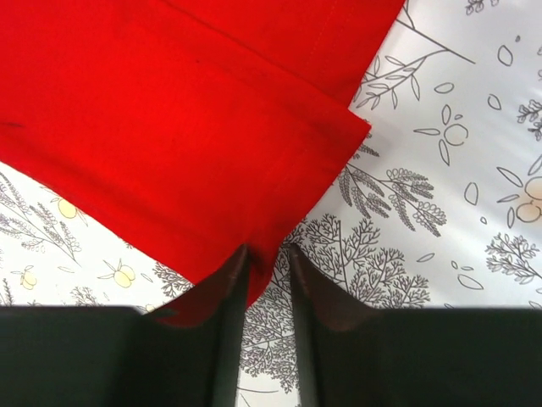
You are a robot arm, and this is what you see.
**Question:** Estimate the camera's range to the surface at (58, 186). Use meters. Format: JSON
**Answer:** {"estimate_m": 0.167}

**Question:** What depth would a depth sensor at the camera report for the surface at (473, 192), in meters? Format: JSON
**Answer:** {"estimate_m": 0.129}

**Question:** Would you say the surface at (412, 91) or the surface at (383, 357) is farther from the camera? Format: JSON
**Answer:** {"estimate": "surface at (412, 91)"}

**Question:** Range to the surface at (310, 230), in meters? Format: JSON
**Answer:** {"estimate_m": 0.149}

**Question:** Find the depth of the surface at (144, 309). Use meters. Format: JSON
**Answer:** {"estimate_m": 0.185}

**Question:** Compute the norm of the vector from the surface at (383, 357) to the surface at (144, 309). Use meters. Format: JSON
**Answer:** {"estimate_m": 0.174}

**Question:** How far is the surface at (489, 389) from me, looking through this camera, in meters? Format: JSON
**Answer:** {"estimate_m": 0.029}

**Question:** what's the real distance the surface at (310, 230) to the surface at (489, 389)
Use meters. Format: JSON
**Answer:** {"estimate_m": 0.120}

